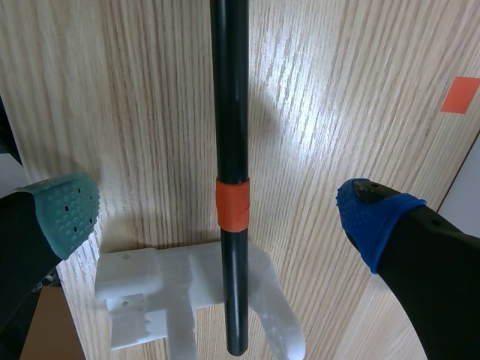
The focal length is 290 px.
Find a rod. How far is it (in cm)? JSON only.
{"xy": [229, 97], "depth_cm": 8.4}
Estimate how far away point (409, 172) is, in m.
0.175
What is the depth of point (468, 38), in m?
0.138
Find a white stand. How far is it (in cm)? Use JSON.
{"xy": [142, 289], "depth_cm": 12.5}
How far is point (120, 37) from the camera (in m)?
0.096
